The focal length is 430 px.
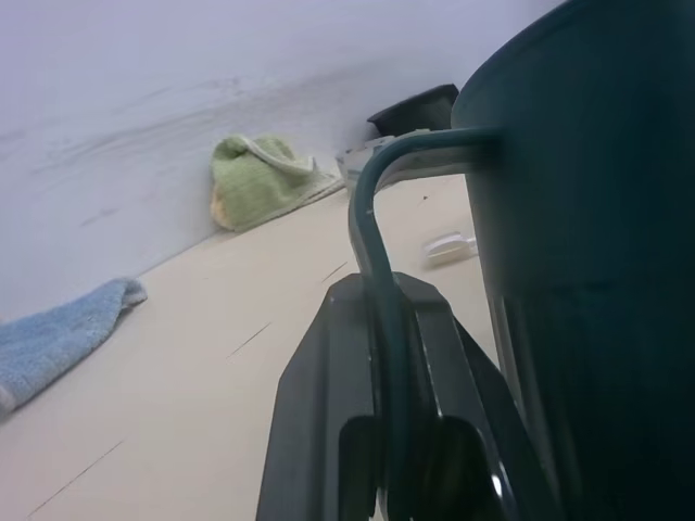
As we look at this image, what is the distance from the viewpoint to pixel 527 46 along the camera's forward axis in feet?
0.253

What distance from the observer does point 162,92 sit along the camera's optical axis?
23.69 inches

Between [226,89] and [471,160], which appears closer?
[471,160]

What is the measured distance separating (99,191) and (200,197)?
0.135 m

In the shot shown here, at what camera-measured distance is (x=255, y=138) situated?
694 mm

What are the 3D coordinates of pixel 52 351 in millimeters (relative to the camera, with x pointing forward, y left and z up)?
(359, 250, -76)

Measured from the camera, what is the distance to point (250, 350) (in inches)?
11.00

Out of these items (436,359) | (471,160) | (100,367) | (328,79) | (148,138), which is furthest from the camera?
(328,79)

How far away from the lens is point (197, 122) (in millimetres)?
635

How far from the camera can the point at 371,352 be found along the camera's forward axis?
6.6cm

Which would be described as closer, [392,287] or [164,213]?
[392,287]

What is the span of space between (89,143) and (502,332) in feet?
1.981

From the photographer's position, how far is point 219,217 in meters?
0.660

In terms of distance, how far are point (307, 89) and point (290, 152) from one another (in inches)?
5.50

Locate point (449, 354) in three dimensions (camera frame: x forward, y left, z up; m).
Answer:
(0.066, -0.016, -0.014)

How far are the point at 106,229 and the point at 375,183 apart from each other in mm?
582

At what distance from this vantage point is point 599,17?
0.228 ft
